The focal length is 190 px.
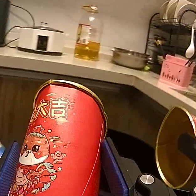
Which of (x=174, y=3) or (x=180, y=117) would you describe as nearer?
(x=180, y=117)

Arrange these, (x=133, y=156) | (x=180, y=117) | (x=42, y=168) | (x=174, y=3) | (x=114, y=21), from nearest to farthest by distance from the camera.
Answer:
(x=42, y=168), (x=180, y=117), (x=133, y=156), (x=174, y=3), (x=114, y=21)

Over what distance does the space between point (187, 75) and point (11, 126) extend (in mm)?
847

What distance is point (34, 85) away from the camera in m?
0.780

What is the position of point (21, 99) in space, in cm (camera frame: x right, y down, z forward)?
(-33.4, 0.8, 78.2)

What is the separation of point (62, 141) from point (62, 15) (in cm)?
128.9

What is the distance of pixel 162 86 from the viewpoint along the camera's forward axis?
0.744 m

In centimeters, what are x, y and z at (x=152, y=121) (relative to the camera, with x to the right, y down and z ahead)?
(21.5, 9.2, 72.4)

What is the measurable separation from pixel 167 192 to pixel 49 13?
4.364ft

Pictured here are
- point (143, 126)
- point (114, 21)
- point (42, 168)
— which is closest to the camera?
point (42, 168)

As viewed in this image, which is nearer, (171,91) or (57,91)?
(57,91)

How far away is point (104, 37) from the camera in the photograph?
1347mm

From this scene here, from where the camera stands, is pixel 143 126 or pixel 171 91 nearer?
pixel 171 91

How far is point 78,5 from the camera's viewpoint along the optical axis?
1.231m

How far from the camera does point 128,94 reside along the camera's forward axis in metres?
0.908

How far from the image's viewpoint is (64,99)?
0.114 meters

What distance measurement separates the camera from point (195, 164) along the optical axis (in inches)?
5.83

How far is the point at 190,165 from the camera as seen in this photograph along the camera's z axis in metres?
0.184

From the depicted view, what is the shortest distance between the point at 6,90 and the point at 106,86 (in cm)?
44.9

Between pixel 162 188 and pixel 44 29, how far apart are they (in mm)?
1015

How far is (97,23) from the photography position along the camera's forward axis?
1.102 meters

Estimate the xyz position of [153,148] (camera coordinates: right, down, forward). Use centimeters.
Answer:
(12.4, 10.9, 39.6)

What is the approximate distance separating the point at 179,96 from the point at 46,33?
0.728 meters
